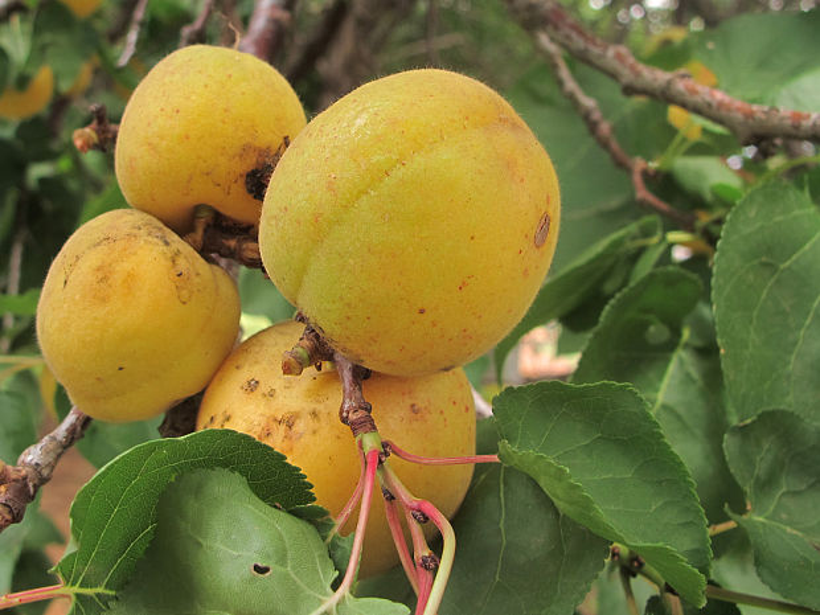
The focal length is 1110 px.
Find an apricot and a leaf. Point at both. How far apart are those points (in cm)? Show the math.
Apricot: at (413, 221), depth: about 15.7 cm
Leaf: at (138, 496), depth: about 16.5 cm
Gap in the image plane: about 5.8 cm
Depth gap = 16.5 - 15.7 = 0.8 cm
Distance = sqrt(gap in the image plane^2 + depth gap^2) = sqrt(5.8^2 + 0.8^2) = 5.9 cm
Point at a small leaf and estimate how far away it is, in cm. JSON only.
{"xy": [668, 373], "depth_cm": 24.1}
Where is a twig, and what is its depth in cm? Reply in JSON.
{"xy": [607, 135], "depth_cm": 29.1}
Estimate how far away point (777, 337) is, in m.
0.217
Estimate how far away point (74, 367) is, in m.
0.181
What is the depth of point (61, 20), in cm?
38.3
